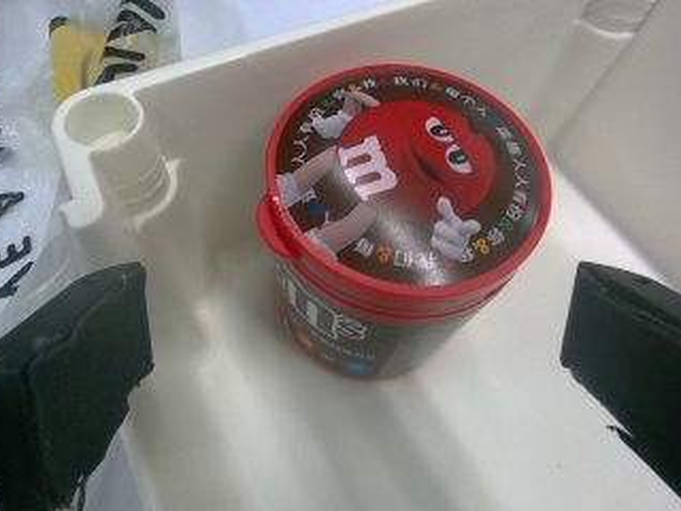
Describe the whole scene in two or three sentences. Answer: A round tub with a red-rimmed lid showing a red cartoon candy character sits inside a white plastic bin. Two dark gripper fingers reach in from the left and right edges of the view. Some plastic packaging with dark lettering lies outside the bin on the left.
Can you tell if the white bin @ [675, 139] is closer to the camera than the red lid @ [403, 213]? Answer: no
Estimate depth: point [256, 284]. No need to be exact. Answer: 16 cm
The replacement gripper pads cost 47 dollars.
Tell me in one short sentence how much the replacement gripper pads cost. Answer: The replacement gripper pads cost 47 dollars.
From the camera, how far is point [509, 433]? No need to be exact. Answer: 15 cm
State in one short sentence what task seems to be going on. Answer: A gripper seems to be getting ready to pick up a round container from a white bin.
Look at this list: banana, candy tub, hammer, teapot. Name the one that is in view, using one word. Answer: Tub
